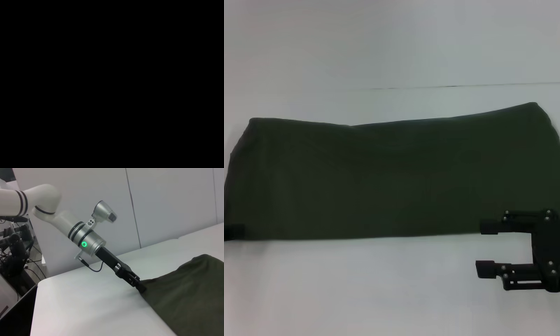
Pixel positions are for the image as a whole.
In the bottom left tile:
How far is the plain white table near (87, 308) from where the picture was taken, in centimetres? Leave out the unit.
54.1
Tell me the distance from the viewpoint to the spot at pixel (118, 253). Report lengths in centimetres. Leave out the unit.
87.5
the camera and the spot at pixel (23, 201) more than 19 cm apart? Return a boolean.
true
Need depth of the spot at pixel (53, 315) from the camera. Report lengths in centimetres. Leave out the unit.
54.9
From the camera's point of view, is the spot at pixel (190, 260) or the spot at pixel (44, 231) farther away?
spot at pixel (44, 231)
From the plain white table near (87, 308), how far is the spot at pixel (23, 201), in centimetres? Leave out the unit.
29.1
